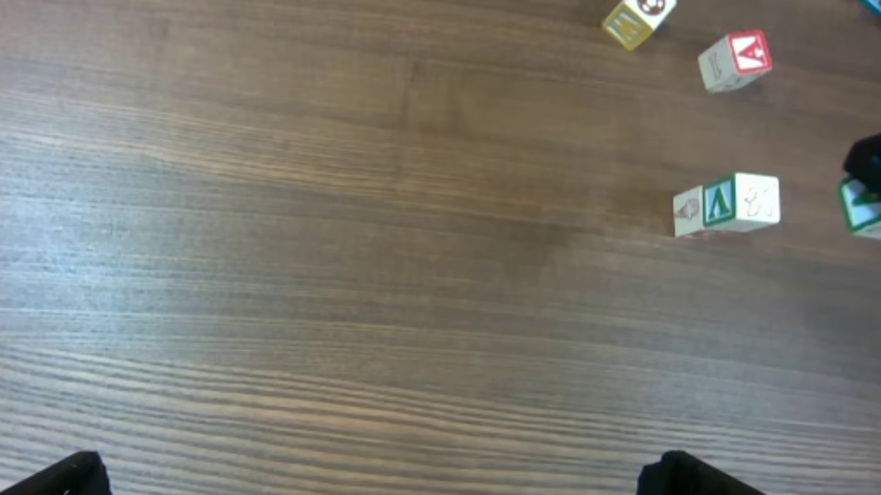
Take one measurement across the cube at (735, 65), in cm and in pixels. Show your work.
Real span ≈ 3.8 cm
Edge pixels: (726, 36), (742, 85)
Apparent span = √((742 − 726)² + (85 − 36)²) = 52 px
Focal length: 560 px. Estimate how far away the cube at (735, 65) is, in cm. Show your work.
Depth = focal length × real span / apparent span = 560 × 3.8 / 52 = 40.9 cm
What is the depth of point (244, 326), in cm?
35.2
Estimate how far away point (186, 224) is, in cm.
35.5
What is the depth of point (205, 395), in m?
0.343
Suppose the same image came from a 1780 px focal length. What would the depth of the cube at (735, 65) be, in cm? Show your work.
Depth = focal length × real span / apparent span = 1780 × 3.8 / 52 = 130.1 cm
